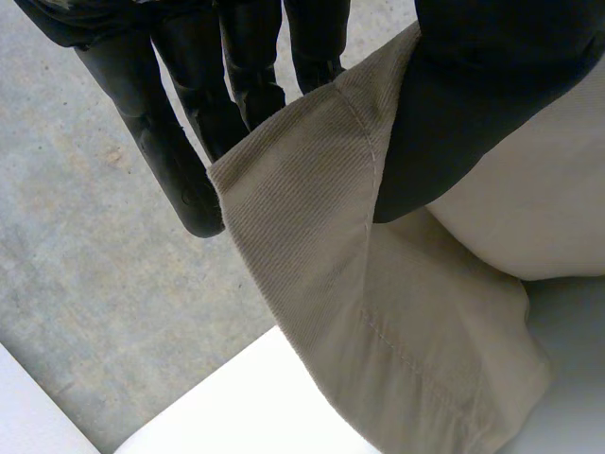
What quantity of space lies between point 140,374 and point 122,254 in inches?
8.43

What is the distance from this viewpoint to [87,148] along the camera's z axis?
61.5 centimetres

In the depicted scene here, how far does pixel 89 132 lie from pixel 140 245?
0.672 ft

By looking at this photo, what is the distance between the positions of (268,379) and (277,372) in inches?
0.61

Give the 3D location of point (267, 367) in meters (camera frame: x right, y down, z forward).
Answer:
(-0.055, 0.207, 0.558)

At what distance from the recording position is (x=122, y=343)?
2.112 ft

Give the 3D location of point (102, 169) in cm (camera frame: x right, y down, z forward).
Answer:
(-33.9, -10.2, 62.2)

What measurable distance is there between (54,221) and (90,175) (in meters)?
0.096

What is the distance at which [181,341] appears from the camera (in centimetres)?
66.5

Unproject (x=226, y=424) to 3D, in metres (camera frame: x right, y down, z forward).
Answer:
(-0.101, 0.254, 0.481)

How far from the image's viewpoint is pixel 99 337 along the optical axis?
635mm

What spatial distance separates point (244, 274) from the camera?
2.246 ft

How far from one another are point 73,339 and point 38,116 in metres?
0.373

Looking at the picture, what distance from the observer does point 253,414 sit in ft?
1.504

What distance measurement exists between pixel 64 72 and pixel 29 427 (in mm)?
547

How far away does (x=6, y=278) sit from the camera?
60.0 centimetres

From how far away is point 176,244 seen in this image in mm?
655

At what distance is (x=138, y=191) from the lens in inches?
25.09
